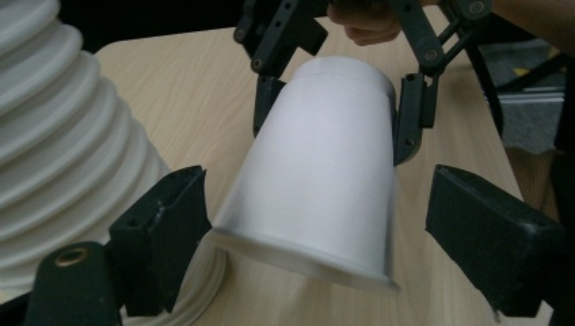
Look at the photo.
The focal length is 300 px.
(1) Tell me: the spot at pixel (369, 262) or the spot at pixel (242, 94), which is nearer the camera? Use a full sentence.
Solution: Of the spot at pixel (369, 262) and the spot at pixel (242, 94), nearest the camera position is the spot at pixel (369, 262).
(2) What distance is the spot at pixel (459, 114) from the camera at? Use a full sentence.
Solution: The spot at pixel (459, 114) has a depth from the camera of 27.1 centimeters.
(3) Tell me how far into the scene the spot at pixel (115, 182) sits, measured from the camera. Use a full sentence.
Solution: The spot at pixel (115, 182) appears at a camera distance of 11.8 centimeters.
